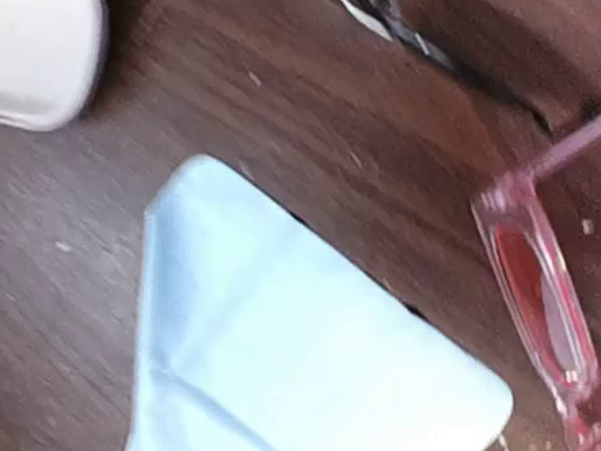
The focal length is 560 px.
Prompt: What's the distance from my viewpoint to the point at (26, 188)?
a: 19.4 centimeters
b: 37.1 centimeters
Response: a

Prompt: What's the depth to the point at (505, 245)?
a: 15.8 centimeters
b: 8.3 centimeters
c: 2.3 centimeters
d: 4.4 centimeters
Response: a

Prompt: From where this photo was taken, how far away is the point at (84, 152)?
a: 18.8 centimeters
b: 7.3 centimeters
c: 30.3 centimeters
d: 11.7 centimeters
Response: a

Prompt: How far into the scene is the point at (253, 324), counting from the camera?
a: 8.1 centimeters
b: 18.3 centimeters
c: 5.4 centimeters
d: 12.1 centimeters
Response: b

Prompt: Can you tell how far the point at (115, 219) is from the camera?
a: 18.8 centimeters
b: 10.3 centimeters
c: 34.4 centimeters
Response: a

Prompt: does the camera sit more than 40 centimeters from the point at (74, 209)
a: No
b: Yes
Response: a

Prompt: Estimate, in the real 3D scene, the distance from the point at (84, 152) to the point at (26, 188).
a: 1.5 centimeters
b: 0.7 centimeters
c: 6.0 centimeters
d: 3.0 centimeters
Response: d

